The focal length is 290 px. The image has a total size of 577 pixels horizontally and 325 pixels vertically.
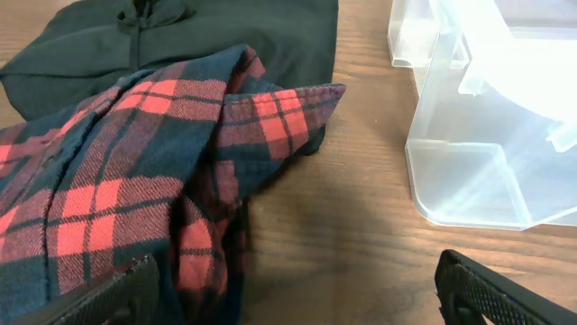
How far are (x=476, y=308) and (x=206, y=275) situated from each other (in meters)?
0.09

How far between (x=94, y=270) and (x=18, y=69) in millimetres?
217

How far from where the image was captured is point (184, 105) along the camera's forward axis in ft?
0.52

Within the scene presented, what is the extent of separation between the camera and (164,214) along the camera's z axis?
0.11 m

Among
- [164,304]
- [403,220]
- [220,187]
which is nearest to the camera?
[164,304]

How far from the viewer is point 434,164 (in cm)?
21.9

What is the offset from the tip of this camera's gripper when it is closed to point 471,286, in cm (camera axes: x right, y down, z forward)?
(4.8, -0.2, -2.0)

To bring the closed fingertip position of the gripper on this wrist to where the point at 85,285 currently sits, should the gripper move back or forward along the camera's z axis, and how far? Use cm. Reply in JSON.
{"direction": "back", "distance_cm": 2.5}

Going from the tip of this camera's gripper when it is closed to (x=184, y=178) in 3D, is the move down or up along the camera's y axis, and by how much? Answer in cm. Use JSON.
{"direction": "up", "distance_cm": 2.7}

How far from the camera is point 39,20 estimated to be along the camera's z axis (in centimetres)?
35.9

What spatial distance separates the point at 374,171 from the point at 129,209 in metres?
0.18

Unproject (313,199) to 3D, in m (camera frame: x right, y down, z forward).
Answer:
(0.017, 0.028, 0.218)

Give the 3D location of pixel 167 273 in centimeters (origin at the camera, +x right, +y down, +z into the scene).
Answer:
(-4.3, 3.9, 10.1)

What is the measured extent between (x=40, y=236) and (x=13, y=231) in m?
0.02

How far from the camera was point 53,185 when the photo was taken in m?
0.12

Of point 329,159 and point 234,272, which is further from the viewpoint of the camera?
point 329,159

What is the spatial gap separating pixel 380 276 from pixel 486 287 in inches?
4.98

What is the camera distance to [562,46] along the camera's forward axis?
0.10 m

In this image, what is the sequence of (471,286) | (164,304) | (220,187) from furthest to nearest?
(220,187) → (164,304) → (471,286)

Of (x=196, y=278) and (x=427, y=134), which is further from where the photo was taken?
(x=427, y=134)

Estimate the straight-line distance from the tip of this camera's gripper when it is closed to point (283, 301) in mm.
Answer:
100

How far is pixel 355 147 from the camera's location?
24.4 centimetres

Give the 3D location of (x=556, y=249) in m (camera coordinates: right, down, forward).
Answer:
(0.179, 0.058, 0.195)

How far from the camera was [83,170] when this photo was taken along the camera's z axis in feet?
0.41

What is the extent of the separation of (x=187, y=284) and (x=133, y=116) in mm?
90

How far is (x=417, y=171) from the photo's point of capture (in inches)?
8.64

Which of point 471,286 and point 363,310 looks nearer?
point 471,286
